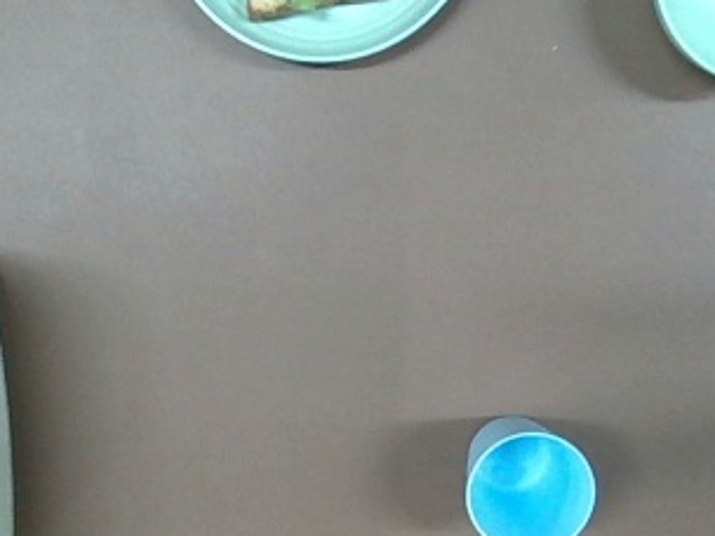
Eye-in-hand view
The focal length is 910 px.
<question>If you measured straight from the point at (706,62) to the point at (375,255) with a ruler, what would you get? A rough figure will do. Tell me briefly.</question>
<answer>Somewhere around 0.23 metres.</answer>
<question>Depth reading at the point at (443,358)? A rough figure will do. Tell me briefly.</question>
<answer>Depth: 0.62 metres.</answer>
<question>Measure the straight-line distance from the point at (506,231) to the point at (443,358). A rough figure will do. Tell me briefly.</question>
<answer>Best guess: 0.09 metres.</answer>
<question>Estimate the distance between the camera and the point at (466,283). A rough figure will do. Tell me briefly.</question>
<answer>Close to 0.61 metres.</answer>
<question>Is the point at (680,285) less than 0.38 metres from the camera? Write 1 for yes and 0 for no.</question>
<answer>0</answer>
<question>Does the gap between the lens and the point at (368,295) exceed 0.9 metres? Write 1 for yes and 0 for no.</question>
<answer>0</answer>
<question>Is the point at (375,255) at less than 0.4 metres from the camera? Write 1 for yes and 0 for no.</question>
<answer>0</answer>
